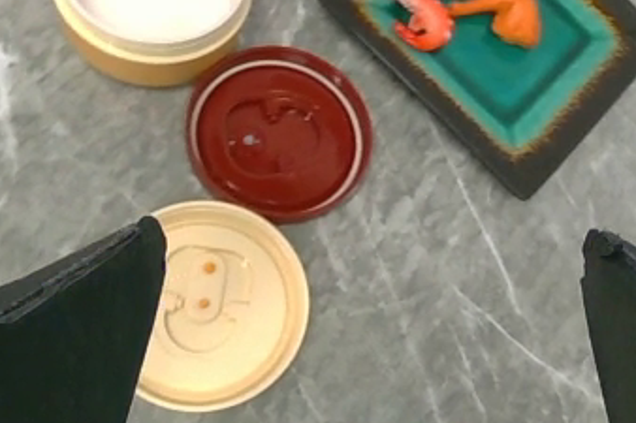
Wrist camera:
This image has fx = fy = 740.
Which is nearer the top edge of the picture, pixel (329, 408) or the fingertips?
The fingertips.

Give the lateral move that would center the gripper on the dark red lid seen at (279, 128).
Left by 3.0 inches.

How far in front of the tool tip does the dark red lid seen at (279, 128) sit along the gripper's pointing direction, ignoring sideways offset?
9.2 inches.

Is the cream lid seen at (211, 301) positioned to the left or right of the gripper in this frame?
Left.

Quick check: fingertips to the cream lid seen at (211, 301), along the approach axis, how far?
4.7 inches.

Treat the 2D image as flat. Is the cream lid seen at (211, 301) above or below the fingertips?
Below.

